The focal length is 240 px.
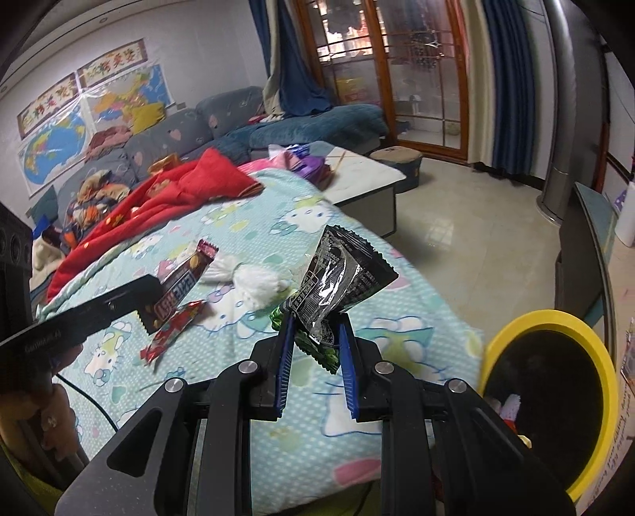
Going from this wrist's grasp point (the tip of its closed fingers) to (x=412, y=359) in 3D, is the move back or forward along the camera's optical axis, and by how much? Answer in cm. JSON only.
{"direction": "forward", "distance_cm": 4.6}

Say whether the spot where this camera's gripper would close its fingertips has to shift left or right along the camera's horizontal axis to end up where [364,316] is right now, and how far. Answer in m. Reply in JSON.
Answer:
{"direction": "right", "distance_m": 0.044}

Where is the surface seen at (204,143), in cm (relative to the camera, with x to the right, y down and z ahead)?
(-123.9, -130.8, 228.6)

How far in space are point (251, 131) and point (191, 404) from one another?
238.8cm

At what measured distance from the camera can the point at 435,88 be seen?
1554 mm

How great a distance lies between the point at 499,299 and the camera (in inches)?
30.41

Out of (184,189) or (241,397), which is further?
(184,189)

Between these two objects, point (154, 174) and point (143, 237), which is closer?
point (143, 237)

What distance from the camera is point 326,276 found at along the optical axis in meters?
0.121

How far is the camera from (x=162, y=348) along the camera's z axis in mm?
230

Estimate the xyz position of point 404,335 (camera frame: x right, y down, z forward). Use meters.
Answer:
(0.079, 0.066, 0.198)

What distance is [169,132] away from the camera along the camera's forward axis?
1.970 meters

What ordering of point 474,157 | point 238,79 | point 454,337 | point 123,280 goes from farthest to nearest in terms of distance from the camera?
point 238,79
point 474,157
point 123,280
point 454,337

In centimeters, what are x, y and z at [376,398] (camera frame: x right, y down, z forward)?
(2.0, 4.4, 6.8)

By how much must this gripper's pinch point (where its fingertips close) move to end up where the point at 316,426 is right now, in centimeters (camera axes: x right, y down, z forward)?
(0.0, 8.4, 2.0)

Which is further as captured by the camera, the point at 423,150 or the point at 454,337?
the point at 423,150

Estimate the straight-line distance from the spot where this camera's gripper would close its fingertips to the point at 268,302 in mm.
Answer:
131

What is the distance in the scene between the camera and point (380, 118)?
6.280ft

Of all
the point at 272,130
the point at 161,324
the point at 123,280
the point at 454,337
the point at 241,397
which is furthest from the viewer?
the point at 272,130

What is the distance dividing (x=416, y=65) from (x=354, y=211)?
1910 mm

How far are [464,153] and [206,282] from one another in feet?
7.208

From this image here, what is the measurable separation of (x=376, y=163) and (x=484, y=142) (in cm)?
124.6

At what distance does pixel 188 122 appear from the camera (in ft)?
6.841

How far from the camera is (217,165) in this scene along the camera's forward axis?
485mm

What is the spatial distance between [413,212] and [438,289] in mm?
567

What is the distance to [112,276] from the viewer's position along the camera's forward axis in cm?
39.7

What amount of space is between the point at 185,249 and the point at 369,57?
8.122 ft
